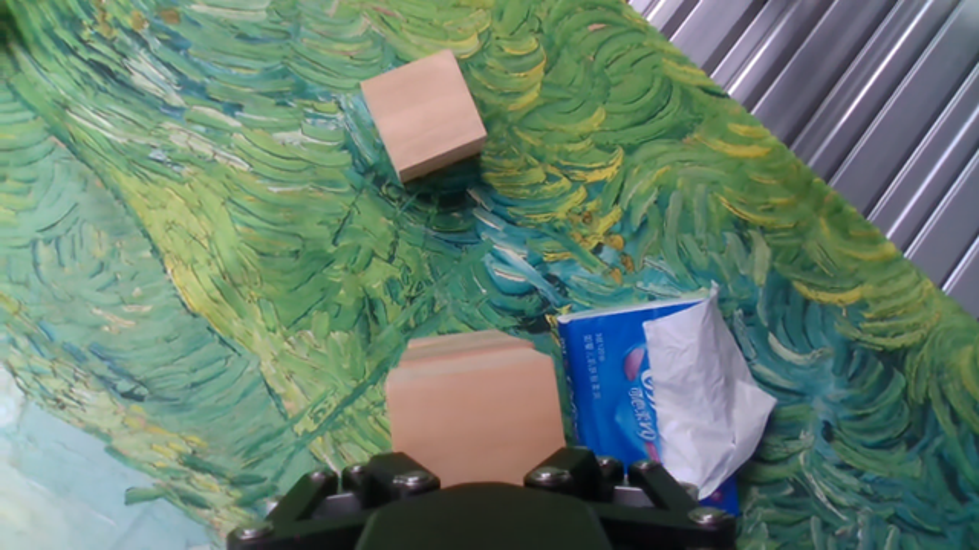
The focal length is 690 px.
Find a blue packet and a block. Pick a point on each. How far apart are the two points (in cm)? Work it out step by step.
Blue packet: pixel (603, 335), depth ≈ 44.1 cm
Block: pixel (419, 98), depth ≈ 42.4 cm
Difference in the image plane ≈ 18.7 cm
Depth difference = 44.1 - 42.4 = 1.7 cm
Total distance = √(difference in the image plane² + depth difference²) = √(18.7² + 1.7²) = 18.8 cm
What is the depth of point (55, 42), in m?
0.456
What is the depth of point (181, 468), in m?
0.454
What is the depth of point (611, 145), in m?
0.493
